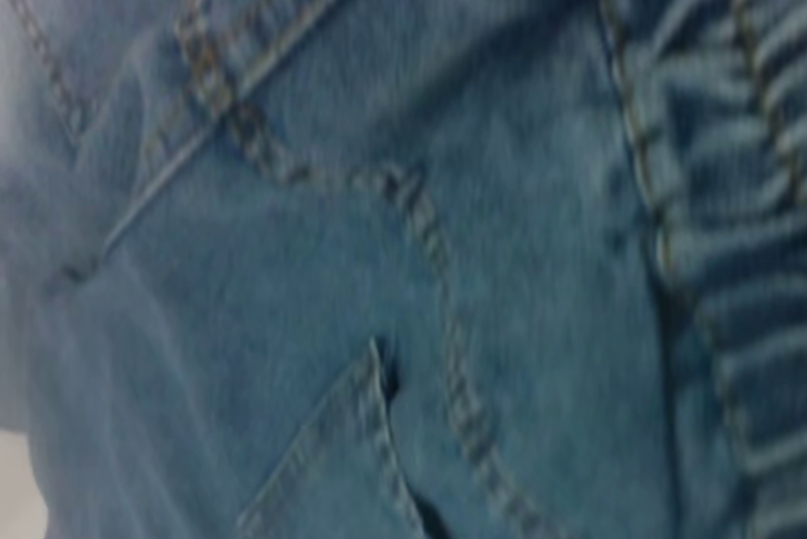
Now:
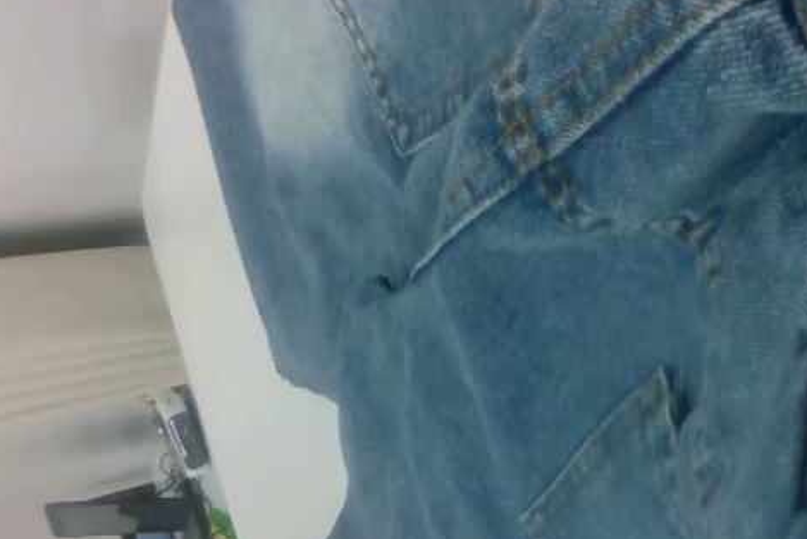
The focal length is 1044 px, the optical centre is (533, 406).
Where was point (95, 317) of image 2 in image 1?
out of view
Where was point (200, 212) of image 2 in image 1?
out of view
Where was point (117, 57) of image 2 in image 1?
out of view
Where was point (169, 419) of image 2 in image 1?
out of view
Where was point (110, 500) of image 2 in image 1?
out of view
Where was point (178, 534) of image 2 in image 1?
out of view
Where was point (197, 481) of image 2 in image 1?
out of view
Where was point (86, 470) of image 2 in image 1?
out of view
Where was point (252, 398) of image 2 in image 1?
out of view
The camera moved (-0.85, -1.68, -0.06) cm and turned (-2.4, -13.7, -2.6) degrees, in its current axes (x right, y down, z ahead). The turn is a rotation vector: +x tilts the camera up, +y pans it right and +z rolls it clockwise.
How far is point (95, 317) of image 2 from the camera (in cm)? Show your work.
In image 1: out of view, so can't triangulate
Estimated depth ~ 100.9 cm
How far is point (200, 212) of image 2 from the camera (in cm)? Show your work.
In image 1: out of view, so can't triangulate
Estimated depth ~ 72.2 cm
